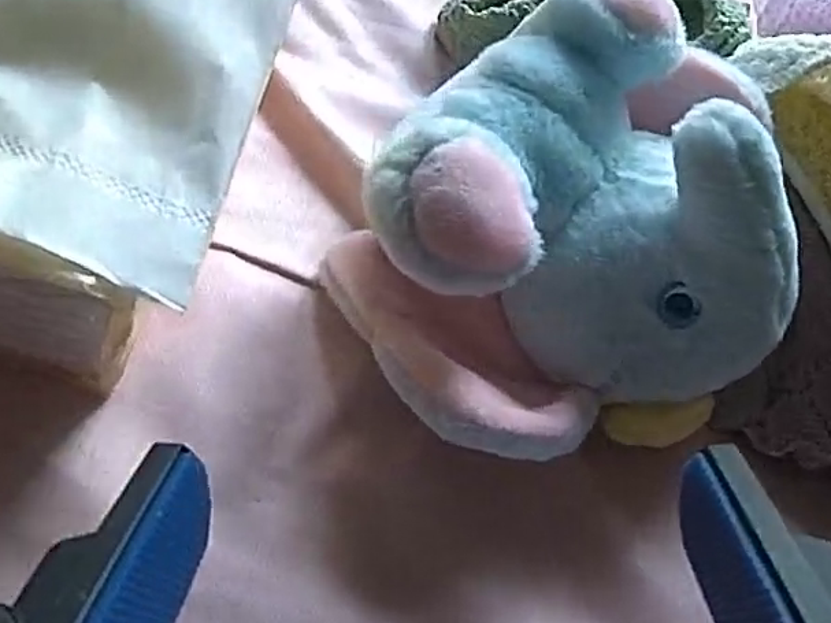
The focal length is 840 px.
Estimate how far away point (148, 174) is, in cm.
14.2
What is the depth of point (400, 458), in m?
0.179
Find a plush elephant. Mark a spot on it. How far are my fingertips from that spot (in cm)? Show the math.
Where the fingertips would meet: at (455, 462), depth ~ 13.1 cm
Plush elephant: at (579, 245), depth ~ 17.4 cm
Forward = object depth - fingertip depth = 17.4 - 13.1 = 4.3 cm
Right of the fingertips ~ 2.6 cm
Down from the fingertips ~ -3.4 cm
Total distance = sqrt(forward**2 + right**2 + down**2) = sqrt(4.3**2 + 2.6**2 + (-3.4)**2) = 6.1 cm
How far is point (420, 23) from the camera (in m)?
0.258
